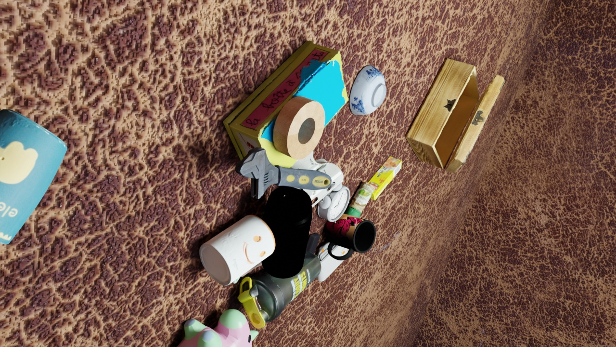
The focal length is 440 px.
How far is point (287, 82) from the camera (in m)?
0.697
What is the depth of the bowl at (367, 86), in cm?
97.6
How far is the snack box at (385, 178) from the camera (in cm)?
124.6
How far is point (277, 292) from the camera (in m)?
0.899
